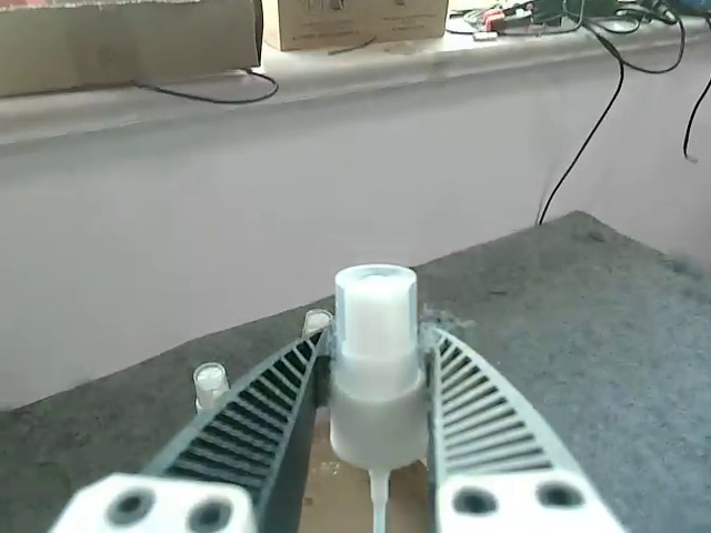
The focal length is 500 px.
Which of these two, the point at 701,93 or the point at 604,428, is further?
the point at 701,93

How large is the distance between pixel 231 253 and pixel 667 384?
1.419 ft

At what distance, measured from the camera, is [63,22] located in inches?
11.94

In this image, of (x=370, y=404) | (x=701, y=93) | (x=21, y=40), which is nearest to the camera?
(x=370, y=404)

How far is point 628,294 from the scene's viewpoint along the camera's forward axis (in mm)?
599

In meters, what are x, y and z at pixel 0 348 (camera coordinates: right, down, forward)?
(-0.294, 0.069, 0.416)

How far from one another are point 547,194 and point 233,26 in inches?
19.48

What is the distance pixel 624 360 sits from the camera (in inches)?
19.80

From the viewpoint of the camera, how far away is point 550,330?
54.4 cm

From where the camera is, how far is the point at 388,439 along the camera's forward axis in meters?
0.121

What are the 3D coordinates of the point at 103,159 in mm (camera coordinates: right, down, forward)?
(-197, -83, 396)

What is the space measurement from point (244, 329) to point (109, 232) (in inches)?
6.81

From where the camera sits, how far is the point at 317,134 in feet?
1.569

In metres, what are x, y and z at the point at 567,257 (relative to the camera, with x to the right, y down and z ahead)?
(0.285, -0.011, 0.677)

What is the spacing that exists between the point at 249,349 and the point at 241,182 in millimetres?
172

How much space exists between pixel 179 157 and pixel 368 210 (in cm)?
20.8

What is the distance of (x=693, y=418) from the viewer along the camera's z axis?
43.8cm

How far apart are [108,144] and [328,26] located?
216 mm

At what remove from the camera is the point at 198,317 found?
501mm

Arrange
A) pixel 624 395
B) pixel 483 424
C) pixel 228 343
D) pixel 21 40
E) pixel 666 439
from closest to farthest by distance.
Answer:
pixel 483 424 < pixel 21 40 < pixel 666 439 < pixel 624 395 < pixel 228 343

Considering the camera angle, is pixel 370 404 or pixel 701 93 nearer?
pixel 370 404

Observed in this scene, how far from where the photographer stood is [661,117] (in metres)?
0.707

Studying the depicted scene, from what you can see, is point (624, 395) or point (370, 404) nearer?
point (370, 404)
